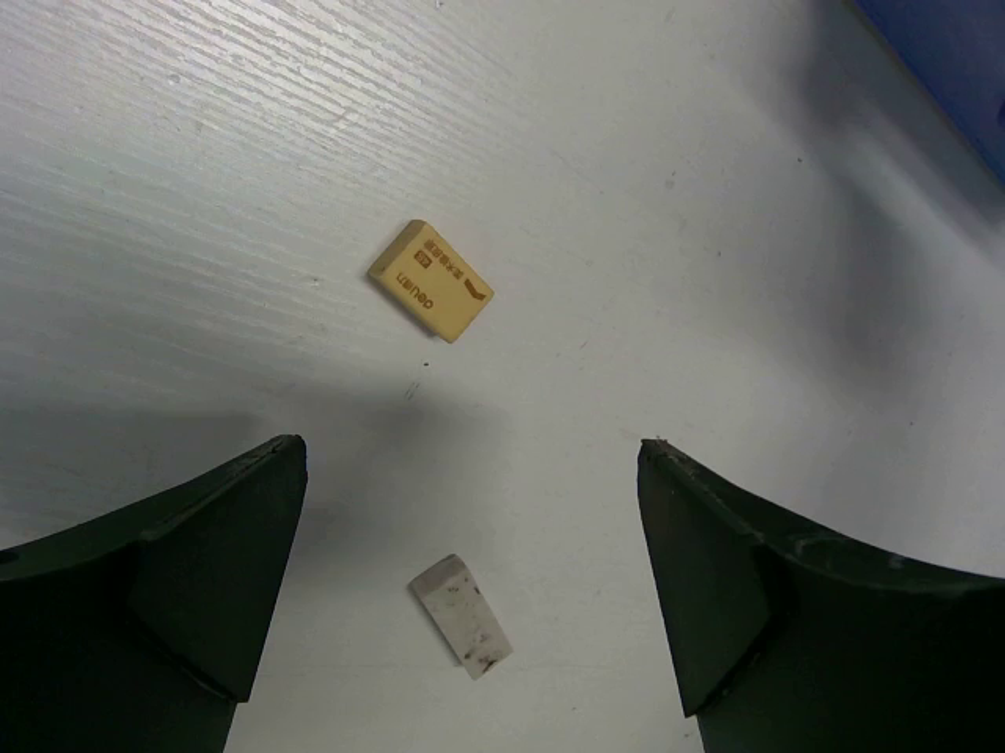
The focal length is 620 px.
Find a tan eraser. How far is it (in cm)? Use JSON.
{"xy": [420, 270], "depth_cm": 18.2}
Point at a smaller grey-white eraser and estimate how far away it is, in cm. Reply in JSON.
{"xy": [448, 592], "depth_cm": 22.8}
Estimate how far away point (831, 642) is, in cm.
6.3
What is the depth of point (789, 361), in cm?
29.5
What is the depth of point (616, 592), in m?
0.290
